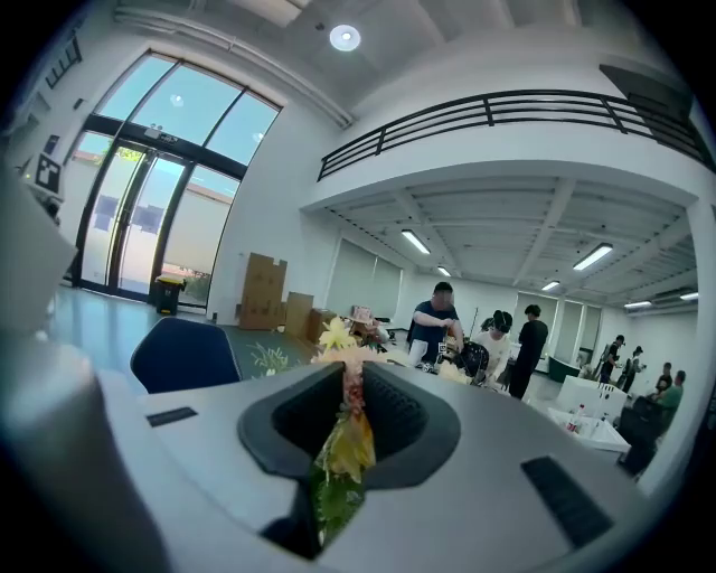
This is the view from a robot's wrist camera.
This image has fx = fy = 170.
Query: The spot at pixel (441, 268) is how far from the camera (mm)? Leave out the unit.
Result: 4805
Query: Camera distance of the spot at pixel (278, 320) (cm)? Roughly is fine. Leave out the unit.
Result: 298
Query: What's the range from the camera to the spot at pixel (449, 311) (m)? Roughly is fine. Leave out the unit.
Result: 1.70
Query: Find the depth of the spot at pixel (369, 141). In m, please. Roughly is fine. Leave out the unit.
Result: 2.24
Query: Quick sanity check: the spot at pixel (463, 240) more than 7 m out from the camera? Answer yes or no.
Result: no
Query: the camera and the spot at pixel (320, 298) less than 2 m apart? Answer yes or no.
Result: no
